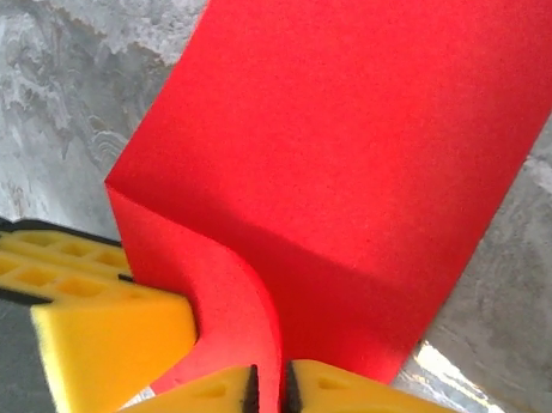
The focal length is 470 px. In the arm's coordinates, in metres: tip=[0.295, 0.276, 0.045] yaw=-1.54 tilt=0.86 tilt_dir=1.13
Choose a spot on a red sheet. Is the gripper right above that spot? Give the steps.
Red sheet: at (343, 123)
Going straight down, the gripper lands at: (357, 344)
Gap right in the image ≈ -0.002 m
Gap up in the image ≈ 0.053 m
Image right, in the arm's axes = (cos(yaw), sin(yaw)) = (cos(-1.54), sin(-1.54)) = (0.031, -1.000)
Image up, in the arm's axes = (-sin(yaw), cos(yaw)) = (1.000, 0.031)
Move = gap right × image right + gap up × image up = -0.002 × (0.031, -1.000) + 0.053 × (1.000, 0.031) = (0.053, 0.004) m
Target = tip + move = (0.295, 0.276) + (0.053, 0.004) = (0.348, 0.280) m
Length of the move = √(0.053² + 0.004²) = 0.053 m
Lined up (within 0.02 m)? 0.053 ≥ 0.02, so no
